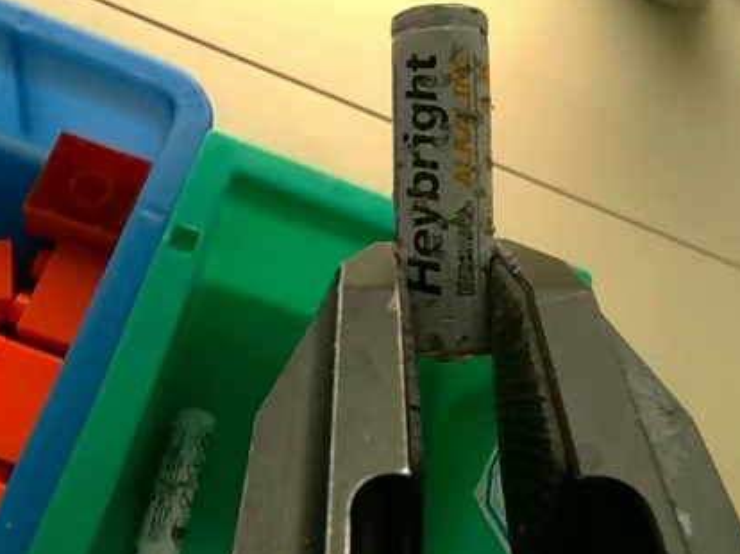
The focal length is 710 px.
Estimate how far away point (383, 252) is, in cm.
9.0
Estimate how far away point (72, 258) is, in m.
0.20
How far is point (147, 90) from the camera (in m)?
0.18
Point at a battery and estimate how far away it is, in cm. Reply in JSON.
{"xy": [440, 177], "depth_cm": 9.3}
